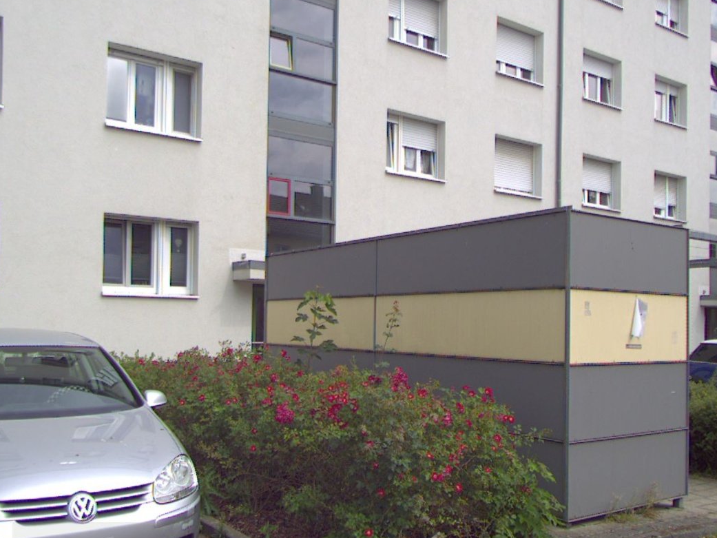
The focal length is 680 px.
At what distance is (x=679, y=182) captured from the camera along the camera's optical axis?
2232cm

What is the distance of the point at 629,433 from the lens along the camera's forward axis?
555 cm

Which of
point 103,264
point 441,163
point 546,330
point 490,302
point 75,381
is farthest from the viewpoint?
point 441,163

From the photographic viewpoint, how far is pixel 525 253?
212 inches

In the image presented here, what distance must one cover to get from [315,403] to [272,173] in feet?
29.4

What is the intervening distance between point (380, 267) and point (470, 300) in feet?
4.03

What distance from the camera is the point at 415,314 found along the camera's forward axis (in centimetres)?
633

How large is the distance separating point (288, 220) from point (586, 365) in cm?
1171

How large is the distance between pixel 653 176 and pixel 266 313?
17015 mm

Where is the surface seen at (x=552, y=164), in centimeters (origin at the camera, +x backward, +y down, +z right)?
(-1851, -259, 502)

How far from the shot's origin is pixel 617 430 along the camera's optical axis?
5.34 meters

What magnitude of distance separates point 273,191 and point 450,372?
10931 mm

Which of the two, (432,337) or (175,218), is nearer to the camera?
(432,337)

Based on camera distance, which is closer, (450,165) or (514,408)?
(514,408)

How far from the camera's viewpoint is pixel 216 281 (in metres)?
12.4

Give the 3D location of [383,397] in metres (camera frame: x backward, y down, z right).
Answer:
(-4.54, 0.83, 0.16)

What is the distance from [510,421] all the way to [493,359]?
48 cm

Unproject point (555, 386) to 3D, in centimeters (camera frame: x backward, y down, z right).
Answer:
(-507, 83, 143)

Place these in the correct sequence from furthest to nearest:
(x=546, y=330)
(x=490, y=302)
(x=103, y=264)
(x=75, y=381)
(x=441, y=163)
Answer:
(x=441, y=163), (x=103, y=264), (x=490, y=302), (x=546, y=330), (x=75, y=381)

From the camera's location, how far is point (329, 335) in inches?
292

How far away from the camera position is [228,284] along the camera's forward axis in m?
12.6

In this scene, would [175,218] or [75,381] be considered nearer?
[75,381]

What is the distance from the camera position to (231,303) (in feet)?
41.3
